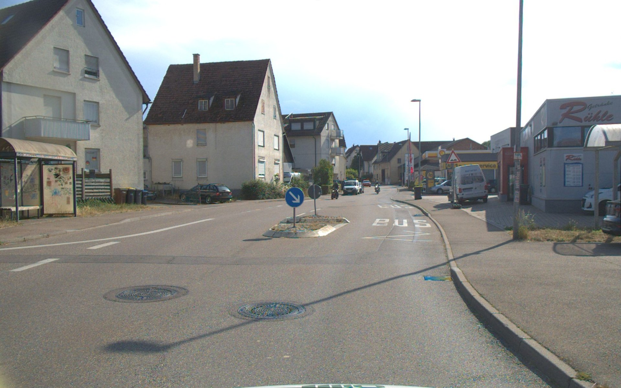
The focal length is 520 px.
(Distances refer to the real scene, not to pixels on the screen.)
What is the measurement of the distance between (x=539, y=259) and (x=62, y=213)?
697 inches

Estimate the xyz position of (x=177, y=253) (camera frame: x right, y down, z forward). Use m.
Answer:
(-3.11, 1.35, 11.75)

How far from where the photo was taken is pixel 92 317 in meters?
6.29

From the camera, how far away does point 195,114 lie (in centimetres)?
4765

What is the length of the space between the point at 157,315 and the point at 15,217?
1281 centimetres

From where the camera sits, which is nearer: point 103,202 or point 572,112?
point 572,112

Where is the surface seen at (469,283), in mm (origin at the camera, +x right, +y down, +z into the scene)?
(2299, 1315, 7786)

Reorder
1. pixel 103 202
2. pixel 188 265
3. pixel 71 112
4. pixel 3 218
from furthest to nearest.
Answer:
1. pixel 71 112
2. pixel 103 202
3. pixel 3 218
4. pixel 188 265

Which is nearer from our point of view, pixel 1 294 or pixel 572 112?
pixel 1 294

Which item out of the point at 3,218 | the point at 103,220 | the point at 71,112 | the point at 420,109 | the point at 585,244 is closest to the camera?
the point at 585,244

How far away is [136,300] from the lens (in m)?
7.19

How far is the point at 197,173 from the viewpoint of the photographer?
4735 cm

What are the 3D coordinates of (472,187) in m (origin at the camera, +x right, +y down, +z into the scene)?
(9.99, -0.19, 33.38)

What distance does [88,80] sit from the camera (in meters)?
30.9

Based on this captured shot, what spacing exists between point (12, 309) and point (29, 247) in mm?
6315

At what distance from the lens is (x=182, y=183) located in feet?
156

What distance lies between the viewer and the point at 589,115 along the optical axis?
22261mm

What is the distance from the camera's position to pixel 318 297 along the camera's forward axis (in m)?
7.40

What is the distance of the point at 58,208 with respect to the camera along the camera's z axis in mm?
20631

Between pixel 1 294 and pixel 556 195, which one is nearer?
pixel 1 294

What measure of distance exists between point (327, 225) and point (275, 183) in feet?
117

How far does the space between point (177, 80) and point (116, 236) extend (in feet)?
128

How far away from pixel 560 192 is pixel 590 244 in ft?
34.9
